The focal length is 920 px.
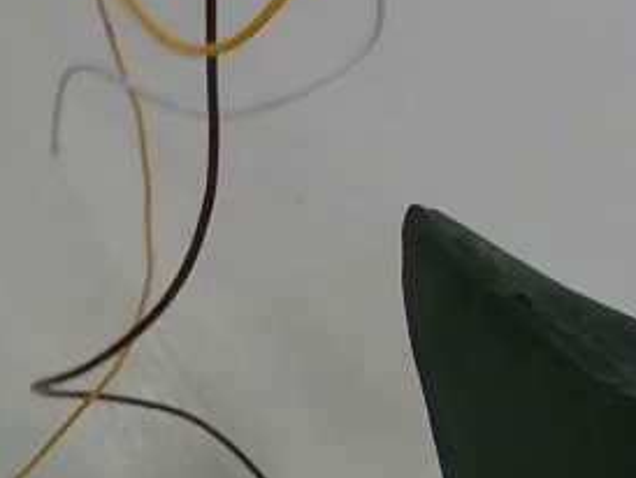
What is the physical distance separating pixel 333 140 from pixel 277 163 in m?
0.02

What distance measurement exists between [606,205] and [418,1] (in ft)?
0.36

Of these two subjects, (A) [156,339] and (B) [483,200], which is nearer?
(A) [156,339]

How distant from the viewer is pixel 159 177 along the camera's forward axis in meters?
0.32

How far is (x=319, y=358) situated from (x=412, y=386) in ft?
0.09

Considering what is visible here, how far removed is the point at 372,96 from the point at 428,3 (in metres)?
0.05

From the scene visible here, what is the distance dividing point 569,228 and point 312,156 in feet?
0.28

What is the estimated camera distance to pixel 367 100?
335mm

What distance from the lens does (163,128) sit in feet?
1.07

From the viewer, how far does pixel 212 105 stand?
0.33 metres

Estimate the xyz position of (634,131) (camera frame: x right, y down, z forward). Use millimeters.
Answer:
(107, -38, 330)

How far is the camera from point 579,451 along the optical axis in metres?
0.09

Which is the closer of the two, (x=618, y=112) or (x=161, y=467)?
(x=161, y=467)

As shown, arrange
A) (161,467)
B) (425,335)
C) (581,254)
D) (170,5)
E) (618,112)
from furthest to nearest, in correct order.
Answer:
(170,5) > (618,112) > (581,254) > (161,467) > (425,335)

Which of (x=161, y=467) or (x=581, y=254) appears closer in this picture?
(x=161, y=467)

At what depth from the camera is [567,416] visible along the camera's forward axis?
9.3cm

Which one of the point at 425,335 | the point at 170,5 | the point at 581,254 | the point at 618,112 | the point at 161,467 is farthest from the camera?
the point at 170,5

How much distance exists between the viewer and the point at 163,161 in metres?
0.32

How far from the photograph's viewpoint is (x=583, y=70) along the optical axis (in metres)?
0.34

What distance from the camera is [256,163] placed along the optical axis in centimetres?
31.9

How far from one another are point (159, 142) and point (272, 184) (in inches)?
1.75

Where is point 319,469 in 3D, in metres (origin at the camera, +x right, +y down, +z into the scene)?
(-0.001, 0.063, 0.264)

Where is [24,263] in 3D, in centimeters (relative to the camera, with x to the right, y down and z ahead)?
(-9.6, 0.8, 29.5)
